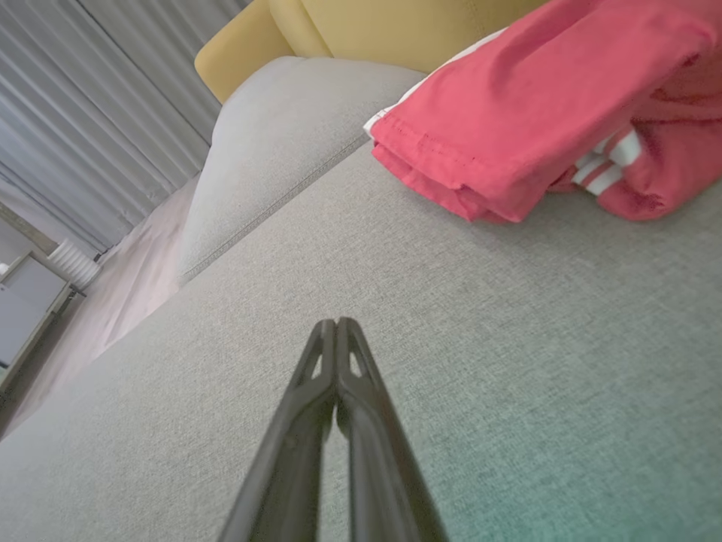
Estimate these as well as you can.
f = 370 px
Pixel (566, 65): less than 7 centimeters from camera?
=> nope
Distance of pixel (12, 303) from camera < 90 centimeters?
=> nope
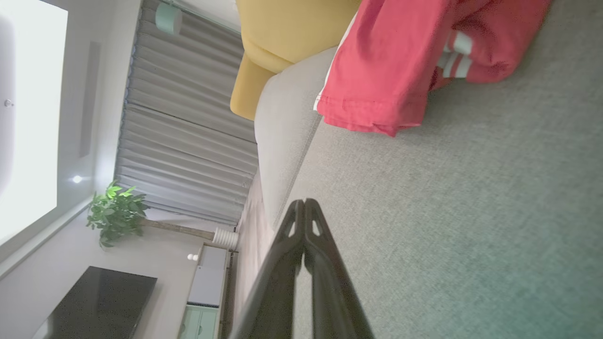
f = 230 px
Pixel (219, 23): less than 400 centimeters from camera?
=> yep
Distance of pixel (478, 14) from camera < 8 centimeters?
=> nope
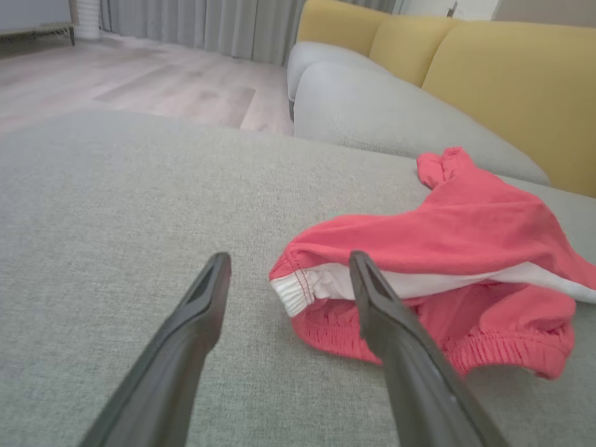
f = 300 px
Pixel (15, 137): less than 20 centimeters from camera?
=> nope
Distance of pixel (466, 90) from camera < 80 centimeters?
=> nope
